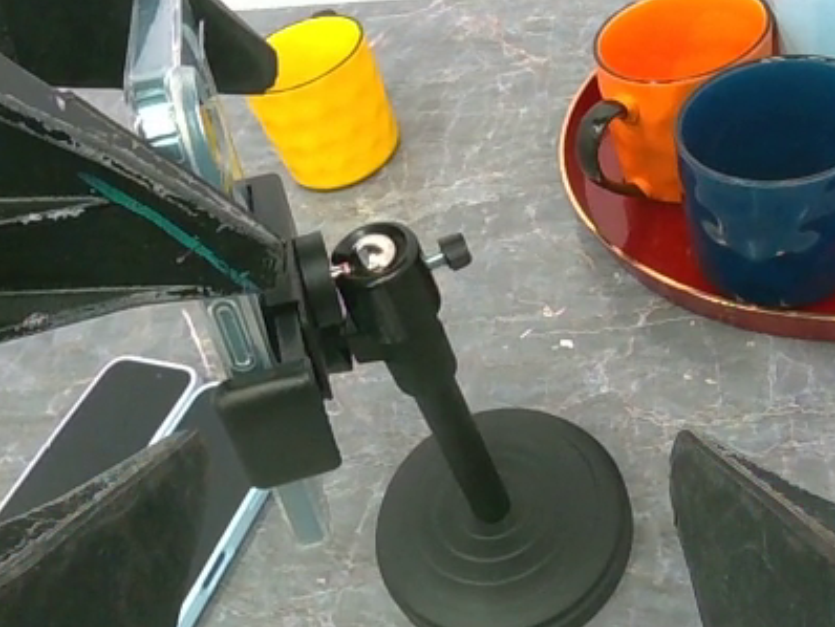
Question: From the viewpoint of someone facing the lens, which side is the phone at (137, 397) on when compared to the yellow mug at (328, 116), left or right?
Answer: right

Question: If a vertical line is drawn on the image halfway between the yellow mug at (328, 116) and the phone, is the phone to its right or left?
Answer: left

